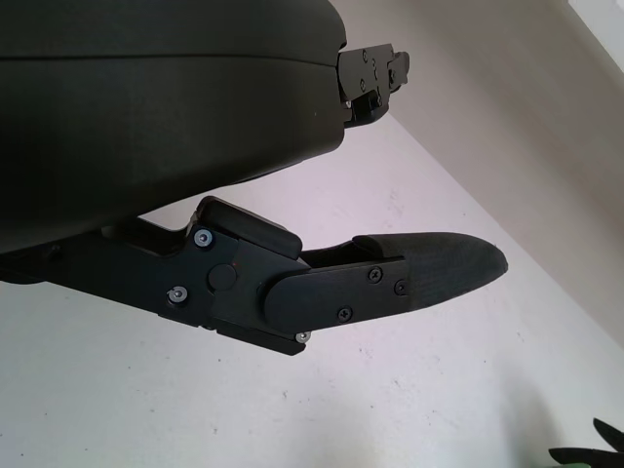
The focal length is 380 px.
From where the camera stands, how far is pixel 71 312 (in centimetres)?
15.8

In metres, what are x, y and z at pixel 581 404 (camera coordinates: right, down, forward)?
(0.265, 0.170, 0.372)

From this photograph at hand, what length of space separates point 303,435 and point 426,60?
1.499 feet

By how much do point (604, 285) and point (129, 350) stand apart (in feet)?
2.113

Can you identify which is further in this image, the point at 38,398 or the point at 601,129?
the point at 601,129

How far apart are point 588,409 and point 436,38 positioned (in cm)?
44.1

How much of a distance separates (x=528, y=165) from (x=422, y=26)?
23.3 centimetres

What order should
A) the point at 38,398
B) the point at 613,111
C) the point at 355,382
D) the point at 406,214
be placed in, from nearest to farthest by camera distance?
1. the point at 38,398
2. the point at 355,382
3. the point at 406,214
4. the point at 613,111

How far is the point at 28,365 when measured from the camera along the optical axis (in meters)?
0.143

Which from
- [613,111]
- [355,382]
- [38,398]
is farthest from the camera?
[613,111]

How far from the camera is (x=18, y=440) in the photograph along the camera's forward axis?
0.132 m

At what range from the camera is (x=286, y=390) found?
0.647 feet

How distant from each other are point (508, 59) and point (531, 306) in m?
0.294

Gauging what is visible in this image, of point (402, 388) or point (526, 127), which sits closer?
point (402, 388)

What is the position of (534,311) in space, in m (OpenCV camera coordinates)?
(0.234, 0.085, 0.397)

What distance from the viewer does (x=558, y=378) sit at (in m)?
0.366

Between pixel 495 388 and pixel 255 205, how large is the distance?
9.38 inches

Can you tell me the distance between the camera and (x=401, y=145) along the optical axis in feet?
1.343

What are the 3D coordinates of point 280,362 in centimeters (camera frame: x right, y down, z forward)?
(-1.6, 7.0, 20.2)

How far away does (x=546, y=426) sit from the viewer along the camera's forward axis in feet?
1.057

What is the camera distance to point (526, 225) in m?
0.566

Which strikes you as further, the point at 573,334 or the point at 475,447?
the point at 573,334

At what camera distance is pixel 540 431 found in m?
0.314
